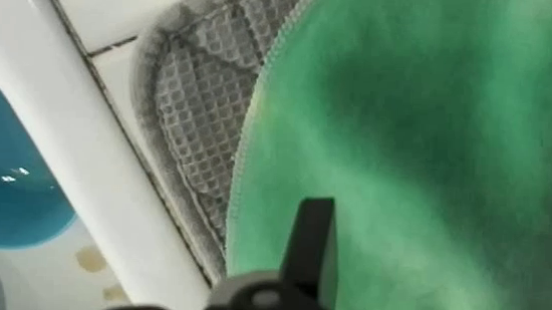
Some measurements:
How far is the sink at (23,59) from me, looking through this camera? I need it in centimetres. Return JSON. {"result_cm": 25.7}
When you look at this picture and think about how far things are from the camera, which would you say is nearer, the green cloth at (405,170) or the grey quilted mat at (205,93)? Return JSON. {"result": "green cloth"}
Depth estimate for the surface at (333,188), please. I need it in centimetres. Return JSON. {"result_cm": 22.0}
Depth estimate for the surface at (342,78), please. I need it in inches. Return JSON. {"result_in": 8.3}
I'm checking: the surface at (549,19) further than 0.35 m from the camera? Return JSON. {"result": false}
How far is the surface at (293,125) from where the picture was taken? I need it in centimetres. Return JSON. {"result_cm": 21.9}
